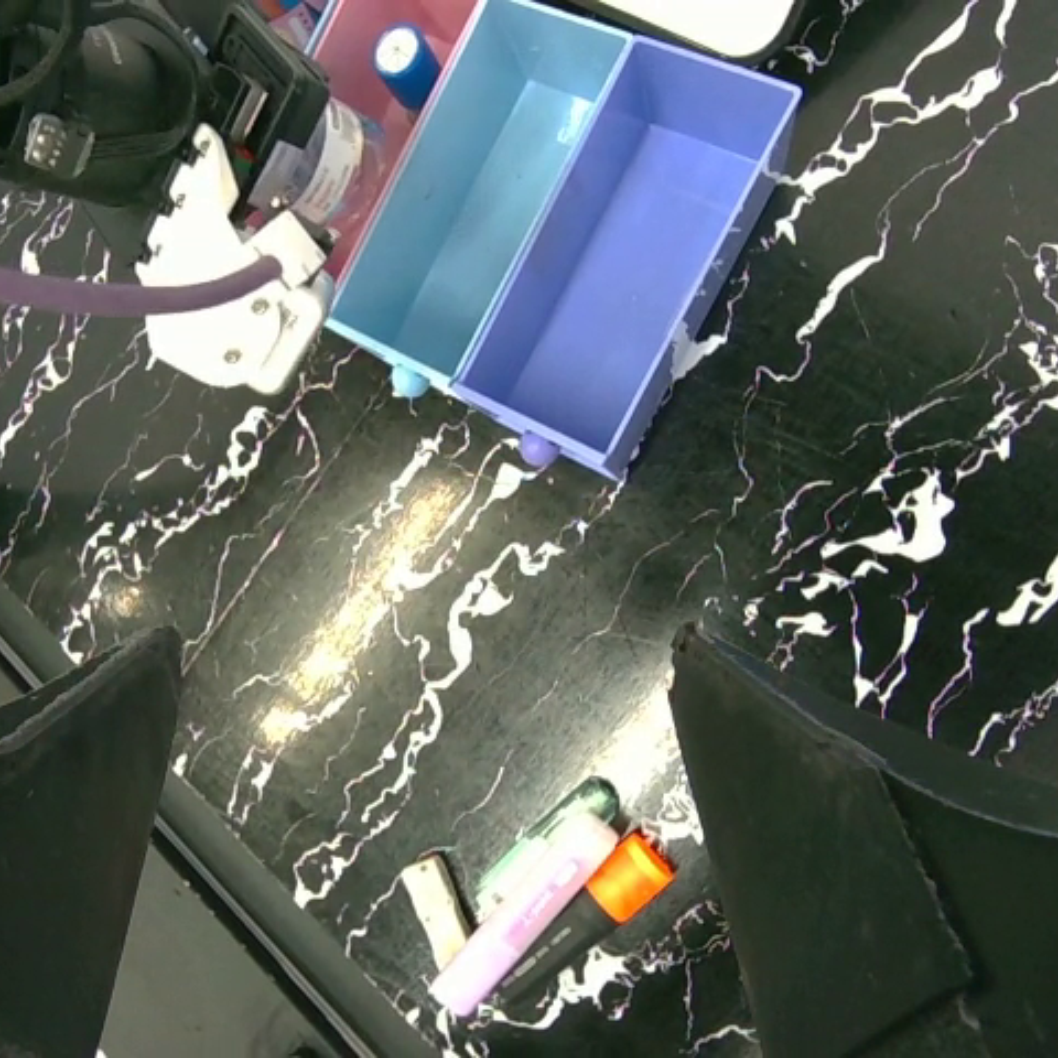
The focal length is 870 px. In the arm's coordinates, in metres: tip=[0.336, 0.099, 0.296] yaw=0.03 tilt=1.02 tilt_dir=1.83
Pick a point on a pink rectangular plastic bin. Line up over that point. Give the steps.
Pink rectangular plastic bin: pixel (349, 38)
Spot straight below the gripper: (633, 635)
Offset right in the picture ≈ -0.120 m
Offset up in the picture ≈ 0.298 m
Picture right, in the arm's axes = (cos(yaw), sin(yaw)) = (cos(0.03), sin(0.03)) = (1.000, 0.030)
Picture up, in the arm's axes = (-sin(yaw), cos(yaw)) = (-0.030, 1.000)
Move = offset right × picture right + offset up × picture up = -0.120 × (1.000, 0.030) + 0.298 × (-0.030, 1.000) = (-0.129, 0.294) m
New position = tip + move = (0.336, 0.099) + (-0.129, 0.294) = (0.207, 0.393) m
Distance to move = √((-0.129)² + 0.294²) = 0.321 m
Lined up before the move (within 0.02 m)? 0.321 ≥ 0.02, so no
